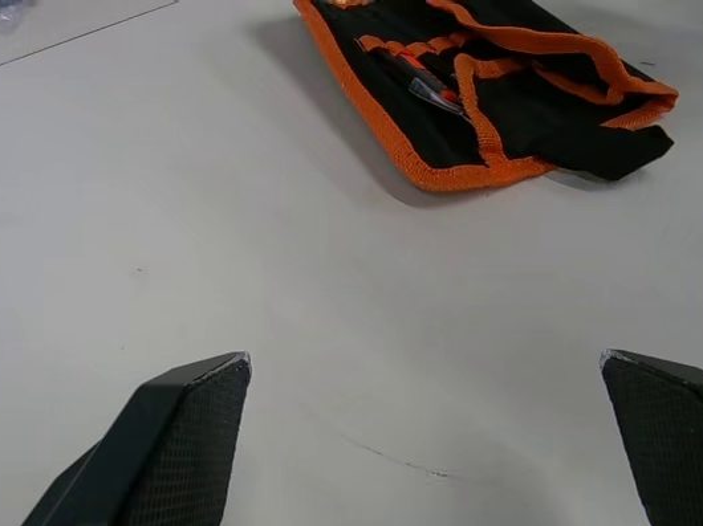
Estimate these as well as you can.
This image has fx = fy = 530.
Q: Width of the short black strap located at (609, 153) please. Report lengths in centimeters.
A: 2.1 centimeters
